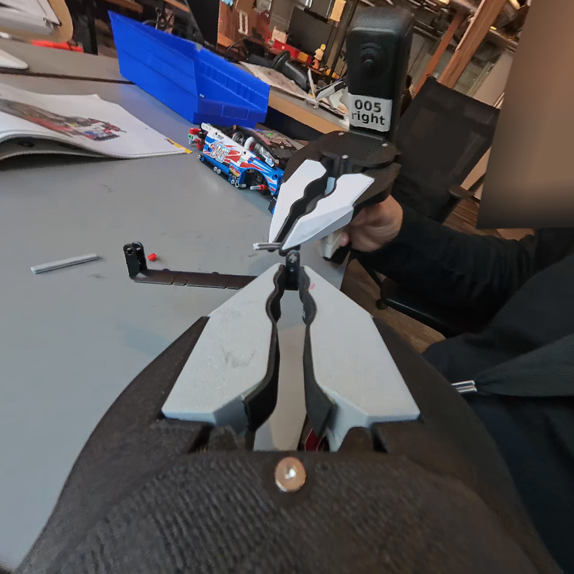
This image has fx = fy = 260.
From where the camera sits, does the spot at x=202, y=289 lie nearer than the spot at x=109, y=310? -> No.
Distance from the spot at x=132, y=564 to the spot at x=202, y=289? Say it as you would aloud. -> One hundred ninety-nine millimetres.
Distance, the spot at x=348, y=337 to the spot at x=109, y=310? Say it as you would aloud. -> One hundred seventy-five millimetres.
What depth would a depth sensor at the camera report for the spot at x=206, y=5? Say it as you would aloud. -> Nine hundred two millimetres.
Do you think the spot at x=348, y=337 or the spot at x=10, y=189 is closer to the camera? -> The spot at x=348, y=337.
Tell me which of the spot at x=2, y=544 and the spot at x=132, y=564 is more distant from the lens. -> The spot at x=2, y=544.
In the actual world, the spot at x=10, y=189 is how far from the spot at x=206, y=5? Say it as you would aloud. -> One thousand eighty-eight millimetres.
